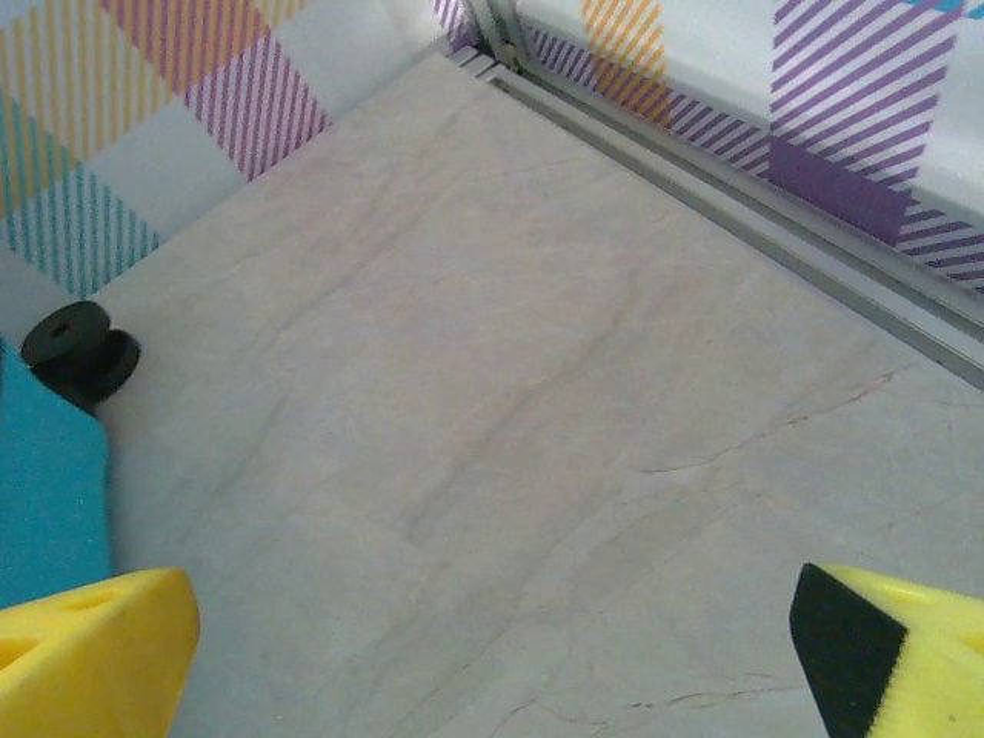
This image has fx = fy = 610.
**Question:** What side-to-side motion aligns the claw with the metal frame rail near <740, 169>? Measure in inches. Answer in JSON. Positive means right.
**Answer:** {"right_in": 6.1}

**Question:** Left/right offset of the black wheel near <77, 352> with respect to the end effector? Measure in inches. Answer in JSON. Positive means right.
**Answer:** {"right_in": -10.5}

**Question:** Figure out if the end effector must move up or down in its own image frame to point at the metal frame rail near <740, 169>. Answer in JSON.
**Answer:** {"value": "up"}

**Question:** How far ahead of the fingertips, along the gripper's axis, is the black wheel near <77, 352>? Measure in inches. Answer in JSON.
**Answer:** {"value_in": 11.1}

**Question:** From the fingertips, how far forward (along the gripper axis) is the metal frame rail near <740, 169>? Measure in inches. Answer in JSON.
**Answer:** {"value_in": 12.6}

